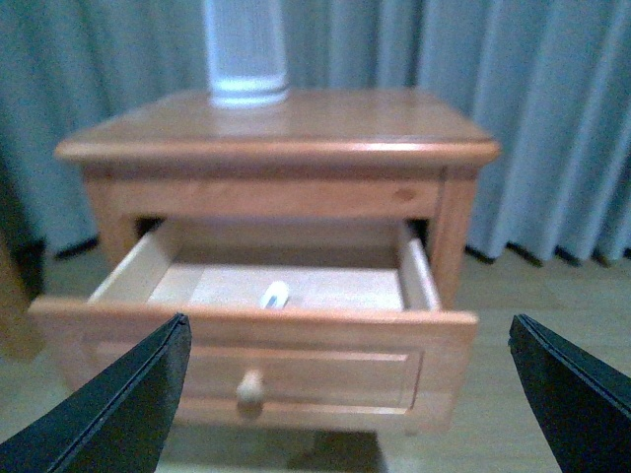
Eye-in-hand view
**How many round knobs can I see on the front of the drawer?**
There is one round knob.

**Measure how far the surface at (341,77) and the pulled-out drawer at (256,339) are from each other.**
Approx. 28.4 in.

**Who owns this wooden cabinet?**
The photo can't tell me that.

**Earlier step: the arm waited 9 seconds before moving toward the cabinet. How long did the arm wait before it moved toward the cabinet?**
9 seconds

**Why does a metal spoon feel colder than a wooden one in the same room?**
Metal conducts heat away from your hand faster than wood does.

**Compute the depth of the pulled-out drawer at (256,339) in camera coordinates.**
Approx. 12.3 in.

**How far from the camera would you say the surface at (515,35) is?**
Approx. 33.4 in.

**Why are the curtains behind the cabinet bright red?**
They aren't red; they're blue.

